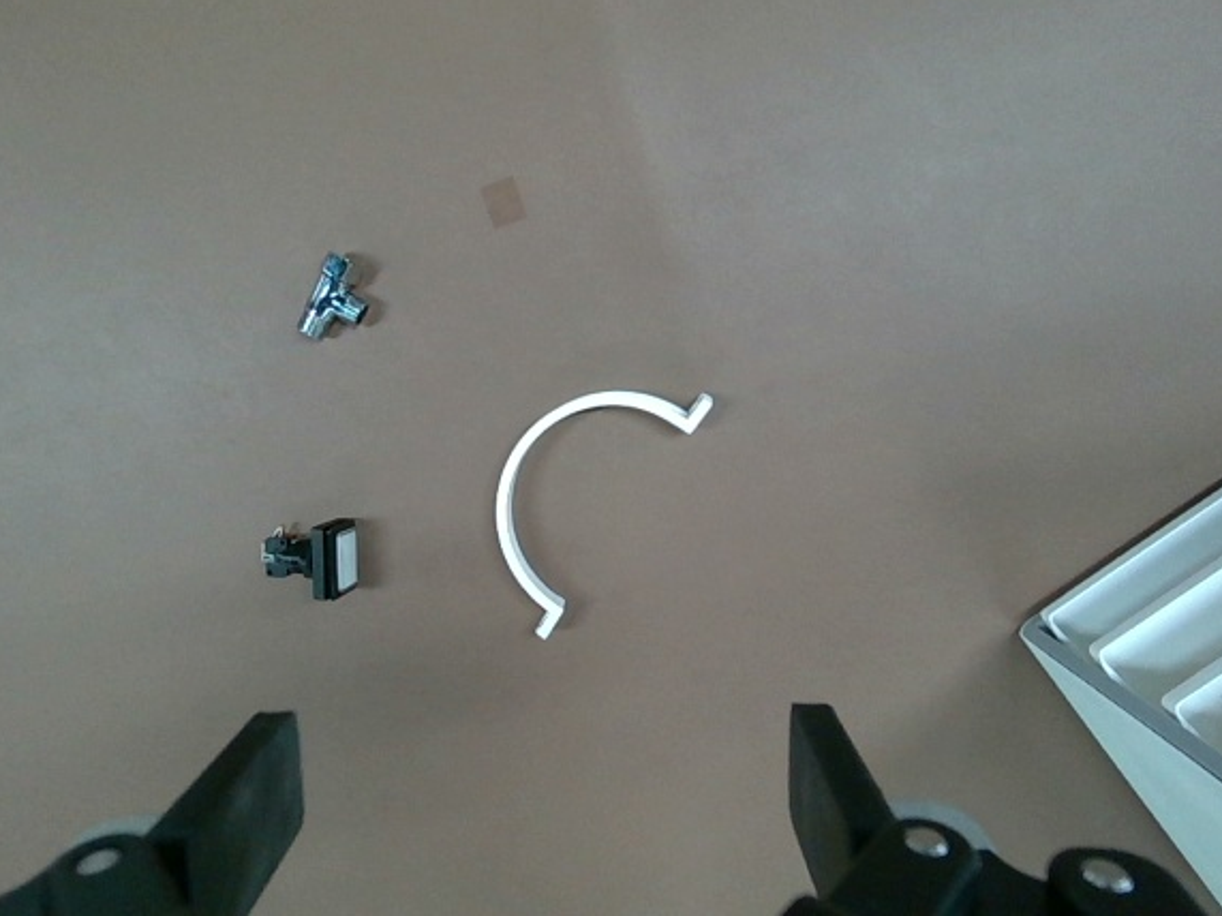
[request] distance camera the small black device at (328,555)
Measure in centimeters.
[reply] 55.6 cm
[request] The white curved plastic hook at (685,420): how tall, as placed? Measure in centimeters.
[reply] 2.0 cm
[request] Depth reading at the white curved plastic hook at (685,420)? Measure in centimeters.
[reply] 55.4 cm
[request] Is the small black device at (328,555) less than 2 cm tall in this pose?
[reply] no
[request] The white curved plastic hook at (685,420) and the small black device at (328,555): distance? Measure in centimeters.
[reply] 25.6 cm
